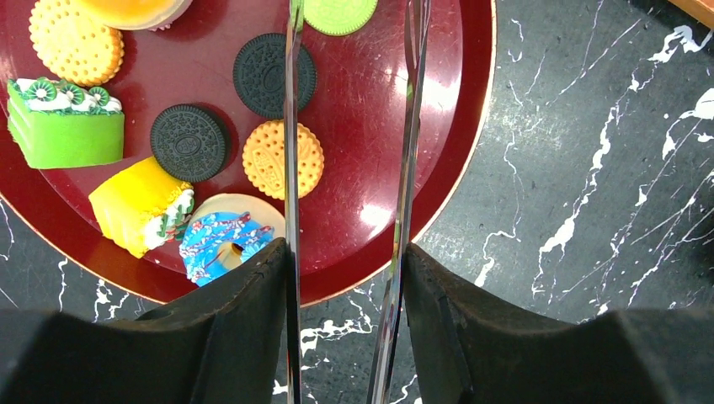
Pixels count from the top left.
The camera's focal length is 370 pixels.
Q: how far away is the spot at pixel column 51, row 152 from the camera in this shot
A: 0.185 meters.
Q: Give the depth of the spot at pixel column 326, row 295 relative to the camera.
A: 0.228 meters.
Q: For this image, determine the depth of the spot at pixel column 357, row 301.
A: 0.260 meters.
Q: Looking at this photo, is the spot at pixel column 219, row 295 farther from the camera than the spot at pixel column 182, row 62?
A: No.
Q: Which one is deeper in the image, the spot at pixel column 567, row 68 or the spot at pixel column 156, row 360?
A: The spot at pixel column 567, row 68.
